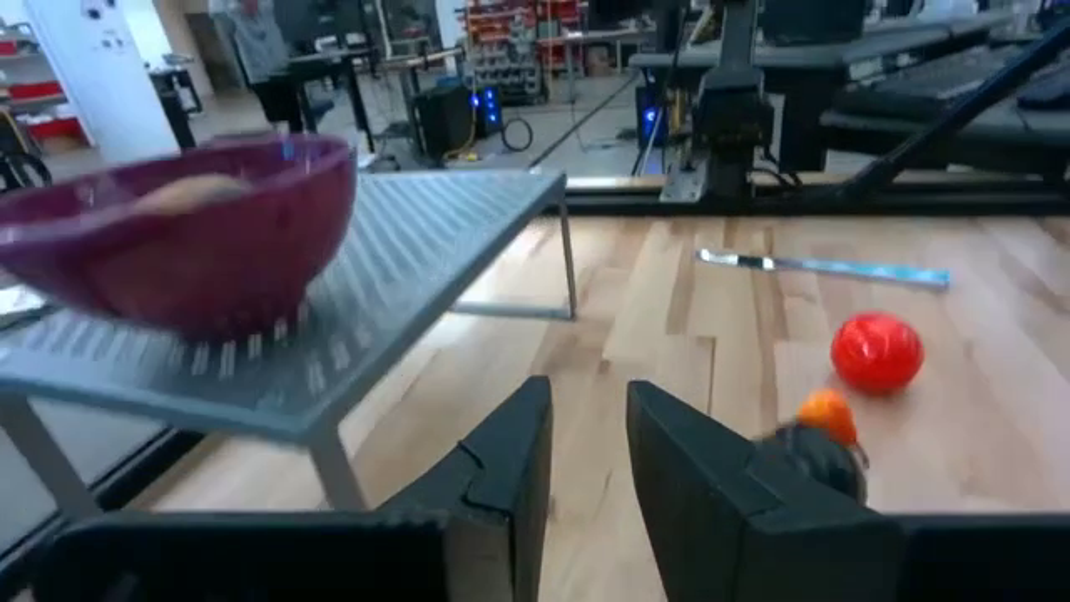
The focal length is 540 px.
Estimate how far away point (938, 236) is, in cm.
56.3
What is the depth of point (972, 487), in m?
0.286
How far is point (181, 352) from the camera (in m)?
0.241
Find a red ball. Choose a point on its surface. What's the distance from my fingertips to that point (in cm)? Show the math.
Where the fingertips would meet: at (590, 401), depth ≈ 11.0 cm
Red ball: at (878, 353), depth ≈ 34.5 cm
Ahead = object depth − fingertip depth = 34.5 − 11.0 = 23.5 cm
Right of the fingertips ≈ 20.8 cm
Down from the fingertips ≈ 1.1 cm
Straight-line distance = √(ahead² + right² + down²) = √(23.5² + 20.8² + 1.1²) = 31.4 cm
